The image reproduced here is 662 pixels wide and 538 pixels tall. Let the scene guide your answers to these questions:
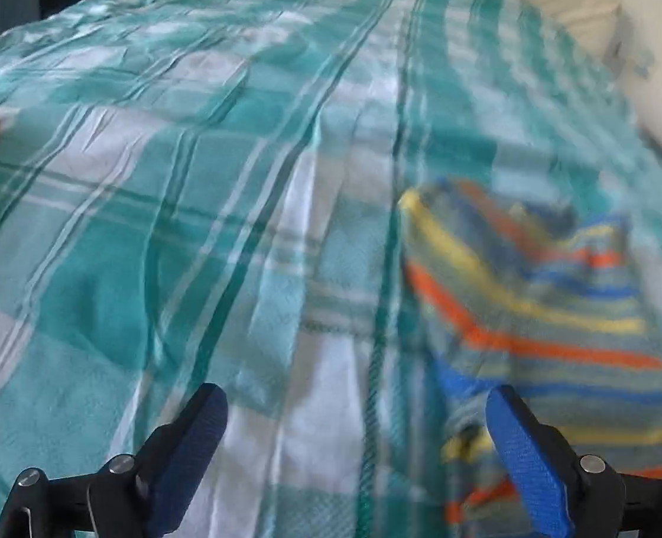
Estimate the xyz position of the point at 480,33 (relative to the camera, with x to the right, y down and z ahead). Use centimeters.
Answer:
(42.1, -70.0, 83.9)

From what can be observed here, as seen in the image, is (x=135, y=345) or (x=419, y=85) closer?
(x=135, y=345)

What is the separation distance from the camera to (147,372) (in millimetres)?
132

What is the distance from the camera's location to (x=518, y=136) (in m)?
0.359

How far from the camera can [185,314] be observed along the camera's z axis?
5.97 inches

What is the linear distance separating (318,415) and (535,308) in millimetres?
148

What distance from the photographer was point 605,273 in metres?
0.233

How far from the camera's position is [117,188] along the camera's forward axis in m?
0.185

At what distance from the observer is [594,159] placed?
412mm

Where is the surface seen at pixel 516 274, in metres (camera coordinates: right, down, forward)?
(0.118, 0.003, 0.211)

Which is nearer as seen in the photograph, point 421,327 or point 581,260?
point 421,327

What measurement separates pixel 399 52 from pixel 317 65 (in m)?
0.215

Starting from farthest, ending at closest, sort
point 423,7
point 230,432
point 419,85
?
1. point 423,7
2. point 419,85
3. point 230,432

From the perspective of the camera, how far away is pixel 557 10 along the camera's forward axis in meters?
0.967

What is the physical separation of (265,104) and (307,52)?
0.180 m

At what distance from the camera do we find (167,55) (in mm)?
327

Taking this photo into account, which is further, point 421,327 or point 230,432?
point 421,327

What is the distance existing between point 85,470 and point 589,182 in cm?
49.0

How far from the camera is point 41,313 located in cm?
13.4

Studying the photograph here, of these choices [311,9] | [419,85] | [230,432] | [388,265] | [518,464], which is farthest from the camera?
[311,9]

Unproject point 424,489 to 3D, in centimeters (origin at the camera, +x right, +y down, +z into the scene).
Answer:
(3.7, 8.9, 12.4)

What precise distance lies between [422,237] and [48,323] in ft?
0.675

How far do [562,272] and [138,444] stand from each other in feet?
0.903
